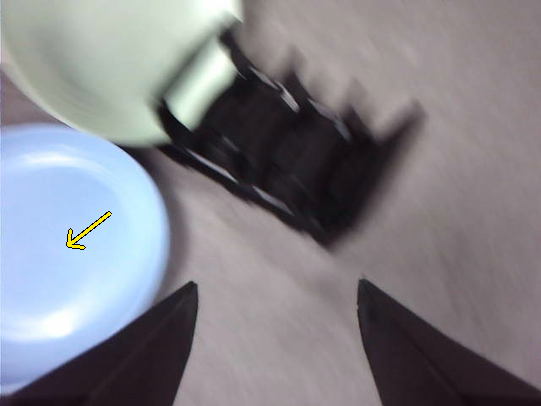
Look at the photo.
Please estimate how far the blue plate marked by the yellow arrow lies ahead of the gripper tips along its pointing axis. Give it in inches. 6.6in from the fingertips.
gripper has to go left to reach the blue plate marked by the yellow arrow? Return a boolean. True
